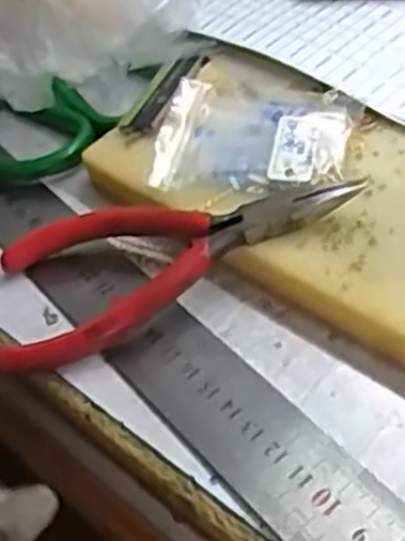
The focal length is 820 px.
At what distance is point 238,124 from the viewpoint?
29.2 cm

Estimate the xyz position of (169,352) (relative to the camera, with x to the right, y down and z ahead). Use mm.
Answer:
(-10, 25, 261)

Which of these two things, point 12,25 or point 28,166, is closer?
point 12,25

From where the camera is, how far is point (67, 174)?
0.34 meters

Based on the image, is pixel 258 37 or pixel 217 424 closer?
pixel 217 424

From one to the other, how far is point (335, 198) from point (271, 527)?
0.10 m

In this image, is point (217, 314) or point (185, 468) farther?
point (217, 314)

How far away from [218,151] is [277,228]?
4.5 centimetres

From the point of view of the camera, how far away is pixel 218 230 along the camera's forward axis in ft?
0.87

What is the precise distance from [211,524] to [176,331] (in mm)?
65

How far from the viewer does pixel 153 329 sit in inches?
10.54

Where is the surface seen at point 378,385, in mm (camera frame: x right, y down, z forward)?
(51, 33, 235)

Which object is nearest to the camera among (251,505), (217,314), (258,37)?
(251,505)

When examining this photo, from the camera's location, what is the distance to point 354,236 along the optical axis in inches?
10.00

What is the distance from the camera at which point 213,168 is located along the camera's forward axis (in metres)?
0.29

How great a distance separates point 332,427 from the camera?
22.9 centimetres

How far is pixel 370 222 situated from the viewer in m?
0.26

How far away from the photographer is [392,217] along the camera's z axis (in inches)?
10.05

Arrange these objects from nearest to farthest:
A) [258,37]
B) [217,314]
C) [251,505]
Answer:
[251,505] < [217,314] < [258,37]

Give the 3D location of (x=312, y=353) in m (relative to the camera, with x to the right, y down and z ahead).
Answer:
(0.034, 0.025, 0.250)

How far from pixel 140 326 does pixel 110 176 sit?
72 mm

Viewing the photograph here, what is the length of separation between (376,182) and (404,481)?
10.1cm

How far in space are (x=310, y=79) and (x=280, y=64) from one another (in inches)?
0.63
